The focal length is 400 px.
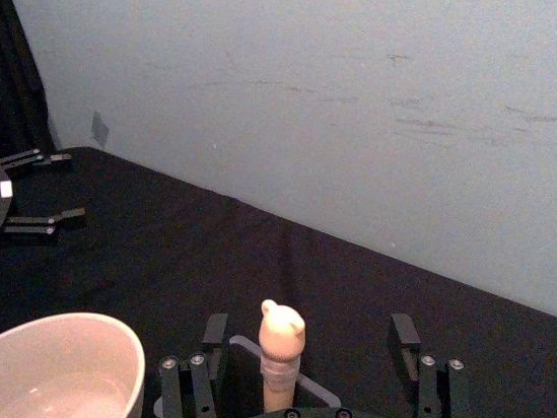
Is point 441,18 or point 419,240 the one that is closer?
point 441,18

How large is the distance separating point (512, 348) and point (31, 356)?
380mm

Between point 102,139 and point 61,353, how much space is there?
1.928 ft

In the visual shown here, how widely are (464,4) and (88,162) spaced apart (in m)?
0.677

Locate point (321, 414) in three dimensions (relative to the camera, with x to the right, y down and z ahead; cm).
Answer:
(1.1, 5.1, 10.0)

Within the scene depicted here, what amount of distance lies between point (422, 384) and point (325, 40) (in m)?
0.364

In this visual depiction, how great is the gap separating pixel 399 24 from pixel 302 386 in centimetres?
32.1

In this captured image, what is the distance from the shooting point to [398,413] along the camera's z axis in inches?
11.55

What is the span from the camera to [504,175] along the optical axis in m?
0.350

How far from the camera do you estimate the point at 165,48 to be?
0.570 meters

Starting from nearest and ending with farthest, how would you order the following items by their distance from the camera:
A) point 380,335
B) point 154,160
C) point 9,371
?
point 9,371 < point 380,335 < point 154,160

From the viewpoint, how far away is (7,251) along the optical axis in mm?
502

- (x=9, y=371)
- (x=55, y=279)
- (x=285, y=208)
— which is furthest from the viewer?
(x=285, y=208)

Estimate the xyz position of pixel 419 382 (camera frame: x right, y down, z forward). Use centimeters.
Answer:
(4.6, 5.6, 12.8)

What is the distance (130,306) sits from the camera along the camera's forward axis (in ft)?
1.326

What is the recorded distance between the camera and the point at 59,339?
0.974 ft

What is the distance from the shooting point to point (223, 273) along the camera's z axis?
1.450 ft

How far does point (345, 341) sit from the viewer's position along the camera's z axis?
0.353m

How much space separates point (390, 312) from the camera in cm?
37.8

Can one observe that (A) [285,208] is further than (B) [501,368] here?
Yes

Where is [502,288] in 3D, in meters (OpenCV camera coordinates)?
(0.226, 0.080, 0.395)

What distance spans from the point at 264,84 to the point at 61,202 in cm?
37.6
